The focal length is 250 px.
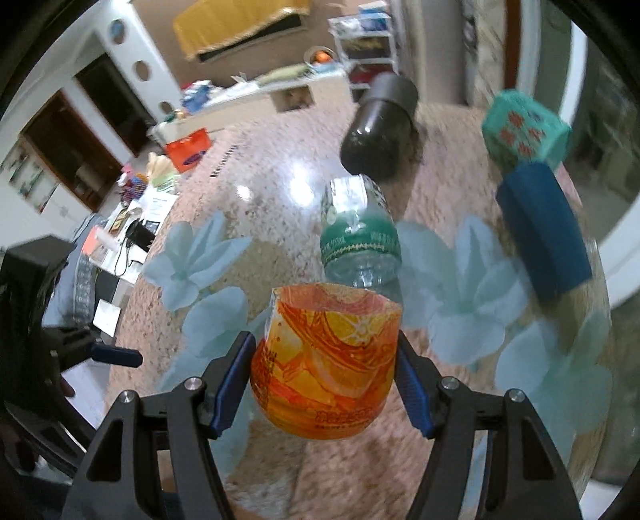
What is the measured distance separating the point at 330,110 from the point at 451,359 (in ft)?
1.409

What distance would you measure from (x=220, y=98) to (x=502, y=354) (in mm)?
2372

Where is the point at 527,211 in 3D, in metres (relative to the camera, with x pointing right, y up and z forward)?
(0.180, 0.053, 0.154)

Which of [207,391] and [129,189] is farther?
[129,189]

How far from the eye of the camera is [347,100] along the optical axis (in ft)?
4.457

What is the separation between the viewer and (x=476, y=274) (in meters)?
0.196

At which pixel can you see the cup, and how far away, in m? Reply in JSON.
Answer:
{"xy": [326, 366], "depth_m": 0.076}

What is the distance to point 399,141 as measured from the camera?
0.230 m

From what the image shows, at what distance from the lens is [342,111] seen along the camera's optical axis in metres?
0.367

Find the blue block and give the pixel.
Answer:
(542, 232)

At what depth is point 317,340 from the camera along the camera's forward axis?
0.252ft

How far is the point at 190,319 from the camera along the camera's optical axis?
0.251 m

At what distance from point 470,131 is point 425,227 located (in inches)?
8.44

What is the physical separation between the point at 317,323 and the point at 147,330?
30.5 centimetres

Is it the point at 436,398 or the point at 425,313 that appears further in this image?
the point at 425,313

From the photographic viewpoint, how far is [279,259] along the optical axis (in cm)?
25.6

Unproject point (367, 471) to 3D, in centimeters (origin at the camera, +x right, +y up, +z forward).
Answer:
(3.6, -16.0, 14.6)

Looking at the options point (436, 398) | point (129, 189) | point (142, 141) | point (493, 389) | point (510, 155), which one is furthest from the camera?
point (142, 141)

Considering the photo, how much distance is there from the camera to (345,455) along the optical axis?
0.516 ft
